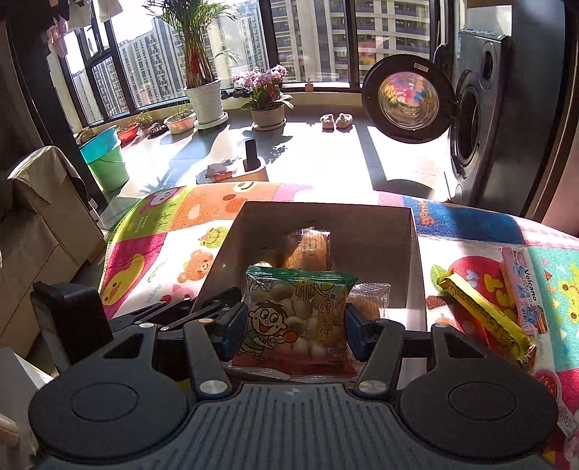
1. How far is the yellow snack stick near column 481, row 311 from where the picture was taken, in cm?
22.4 cm.
2. What is the depth value of the washing machine near column 481, row 119, in cm?
74.6 cm.
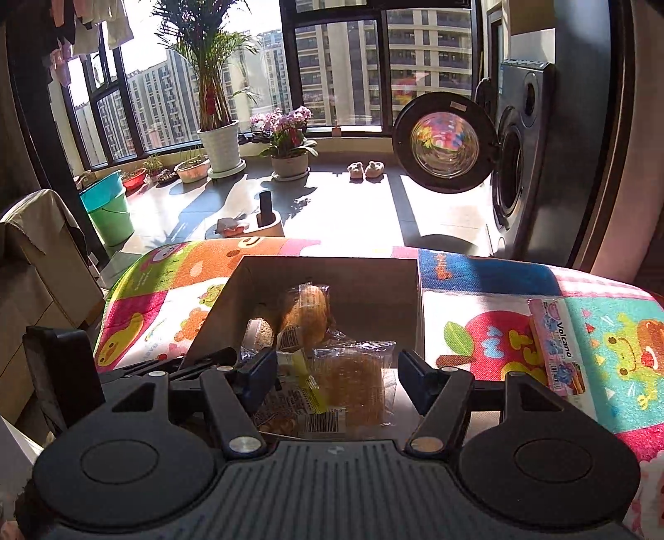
3. How far is the spot at pixel column 600, row 331 from where the picture was taken, in cm?
28.1 cm.
4. What is the depth value of the spot at pixel column 391, row 405, in cm?
24.0 cm.
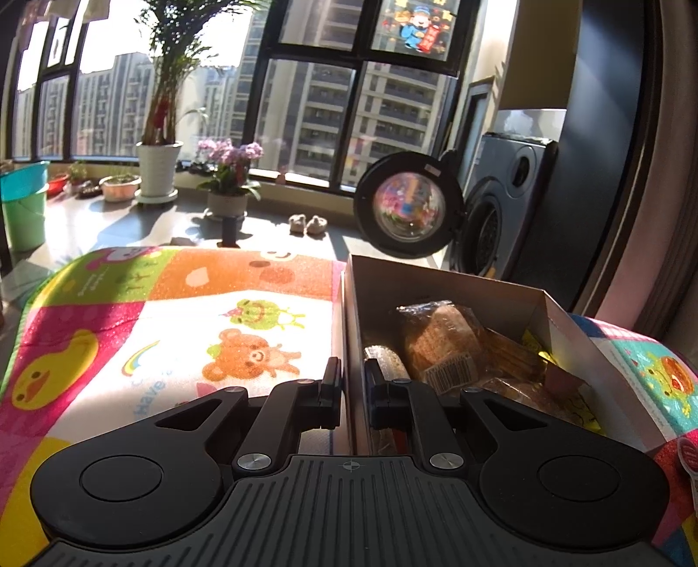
5. How far is the colourful cartoon play mat near column 175, row 332 from where the picture was taken, in cm?
25.1 cm.
6. What is the depth value of the spot at pixel column 95, row 394, in cm?
17.2 cm.
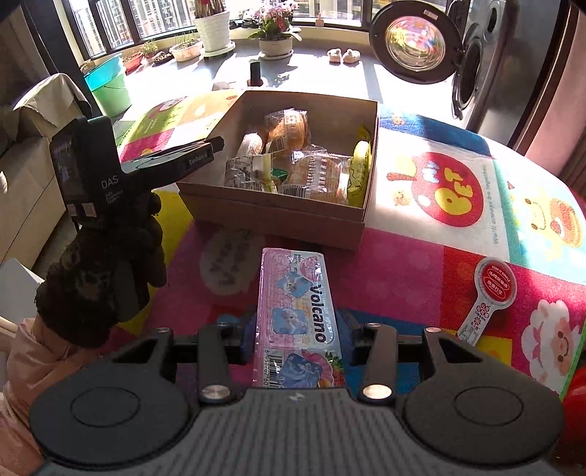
7. How far is the round red tag near column 490, row 293 from where the picture was taken, in cm?
23.7 cm.
8. What is the depth value of the fuzzy cartoon mat near column 440, row 190, in cm?
32.7 cm.
